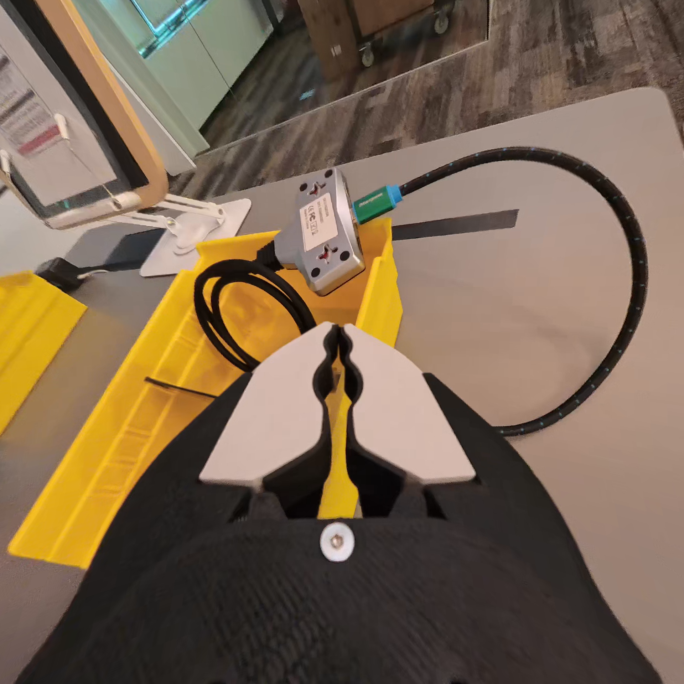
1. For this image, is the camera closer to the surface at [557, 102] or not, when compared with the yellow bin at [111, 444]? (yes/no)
No
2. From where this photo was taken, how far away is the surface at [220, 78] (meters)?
Its depth is about 3.755 meters.
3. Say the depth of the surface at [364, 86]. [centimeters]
Estimated at 230.8 centimeters.
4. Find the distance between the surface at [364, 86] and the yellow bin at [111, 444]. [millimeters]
About 3002 millimeters.
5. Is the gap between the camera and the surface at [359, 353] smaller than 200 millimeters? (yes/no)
Yes
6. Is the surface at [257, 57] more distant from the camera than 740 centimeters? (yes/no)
No
